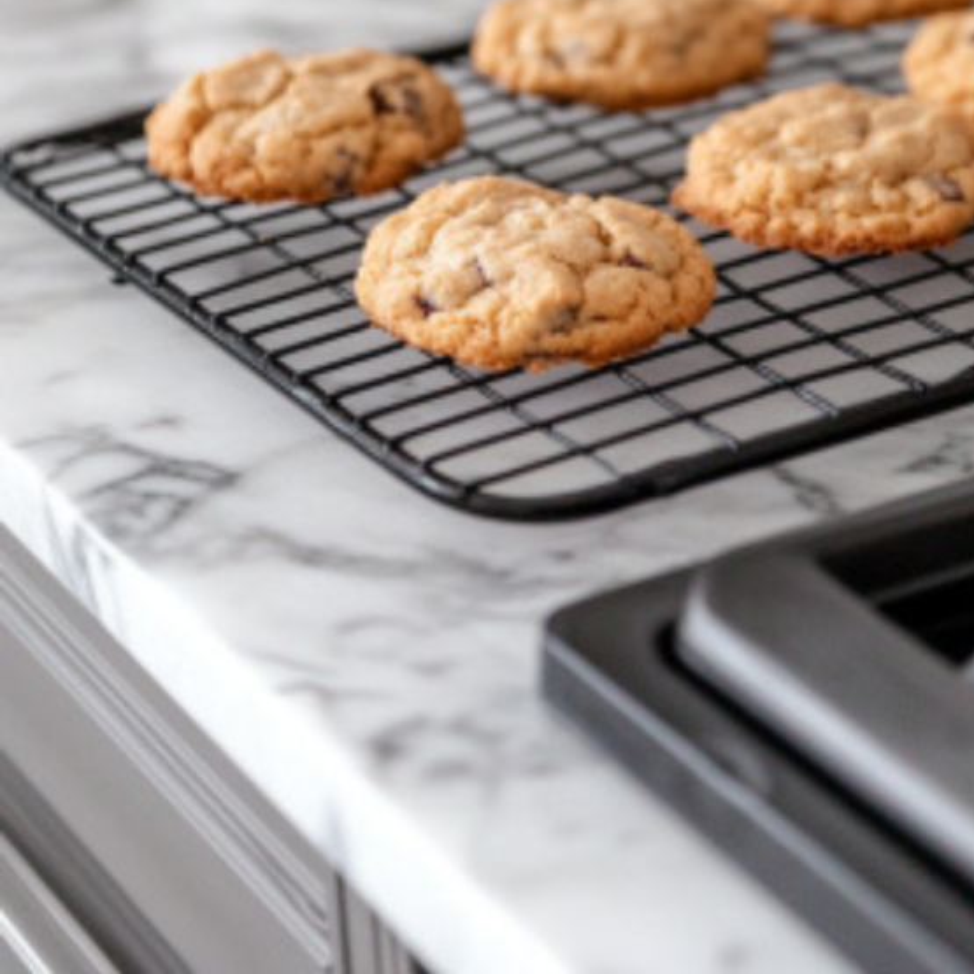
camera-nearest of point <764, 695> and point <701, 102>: Point <764, 695>.
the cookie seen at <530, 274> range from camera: 34.3in.
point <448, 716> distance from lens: 30.8in.
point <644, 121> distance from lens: 39.5in.
